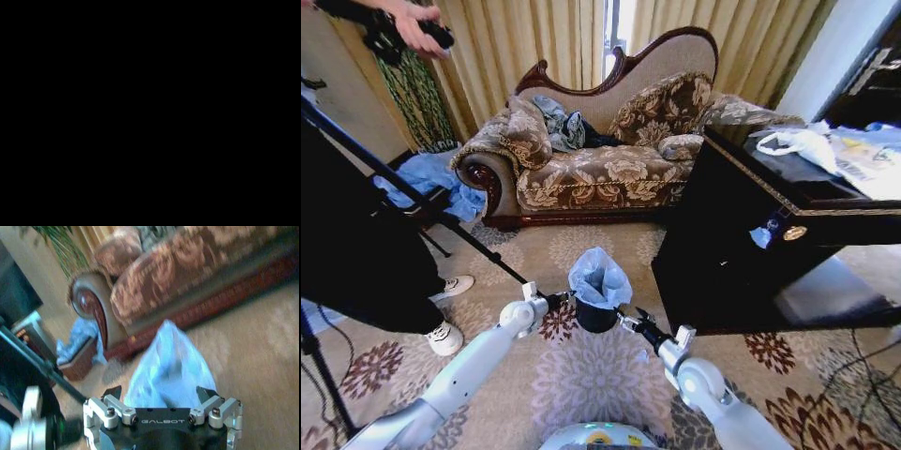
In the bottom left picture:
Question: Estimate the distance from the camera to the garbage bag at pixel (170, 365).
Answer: about 47.0 centimeters

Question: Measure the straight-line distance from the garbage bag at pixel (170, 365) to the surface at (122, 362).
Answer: about 92.7 centimeters

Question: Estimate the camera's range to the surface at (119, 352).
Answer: about 120.2 centimeters

